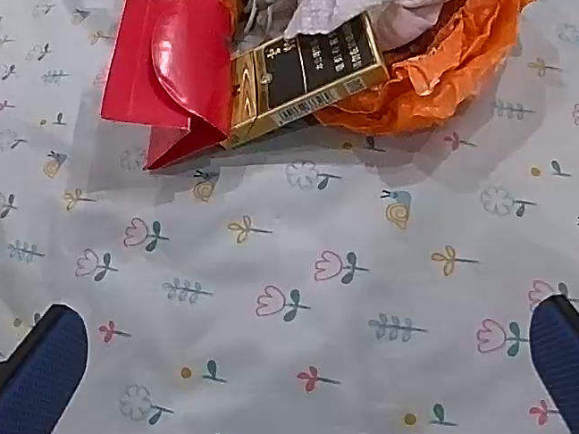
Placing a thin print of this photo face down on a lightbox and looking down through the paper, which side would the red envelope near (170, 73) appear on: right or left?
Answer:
Right.
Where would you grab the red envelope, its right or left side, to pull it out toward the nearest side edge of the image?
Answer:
Left.
